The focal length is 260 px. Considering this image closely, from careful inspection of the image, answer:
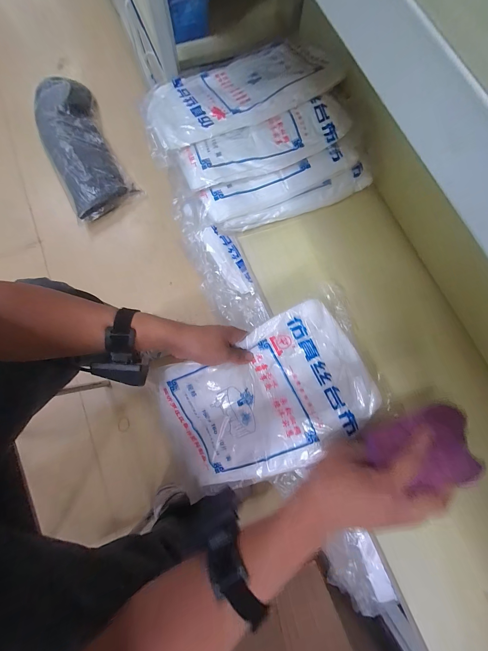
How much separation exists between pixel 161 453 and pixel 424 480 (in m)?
0.808

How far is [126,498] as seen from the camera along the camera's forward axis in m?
0.798

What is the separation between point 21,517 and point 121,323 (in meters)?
0.374

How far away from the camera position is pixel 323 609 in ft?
1.771

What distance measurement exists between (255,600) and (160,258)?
36.37 inches

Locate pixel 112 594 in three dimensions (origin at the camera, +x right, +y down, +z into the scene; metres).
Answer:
(-0.160, 0.327, 0.317)

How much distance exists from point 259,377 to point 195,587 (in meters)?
0.249

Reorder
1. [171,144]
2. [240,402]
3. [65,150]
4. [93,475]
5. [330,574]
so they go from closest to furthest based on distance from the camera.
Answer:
[240,402]
[171,144]
[330,574]
[93,475]
[65,150]

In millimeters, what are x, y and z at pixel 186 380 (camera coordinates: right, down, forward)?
(-90, 85, 407)

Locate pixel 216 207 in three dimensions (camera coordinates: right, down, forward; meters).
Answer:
(-0.047, -0.201, 0.445)

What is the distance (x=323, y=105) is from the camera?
46.1 centimetres

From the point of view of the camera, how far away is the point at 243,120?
0.467m

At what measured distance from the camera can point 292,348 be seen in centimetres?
40.4

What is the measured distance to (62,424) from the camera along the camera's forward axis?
822mm

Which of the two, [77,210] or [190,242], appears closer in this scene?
[190,242]

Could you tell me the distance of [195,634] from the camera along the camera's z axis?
239 millimetres

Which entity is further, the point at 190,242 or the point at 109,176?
the point at 109,176

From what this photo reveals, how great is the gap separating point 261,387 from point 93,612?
0.328 meters

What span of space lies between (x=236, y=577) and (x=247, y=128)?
24.99 inches

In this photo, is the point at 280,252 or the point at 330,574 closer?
the point at 280,252

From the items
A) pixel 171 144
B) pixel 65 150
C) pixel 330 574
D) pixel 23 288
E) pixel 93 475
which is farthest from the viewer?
pixel 65 150

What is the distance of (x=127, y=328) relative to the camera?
1.099 ft

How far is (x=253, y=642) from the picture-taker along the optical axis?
526mm
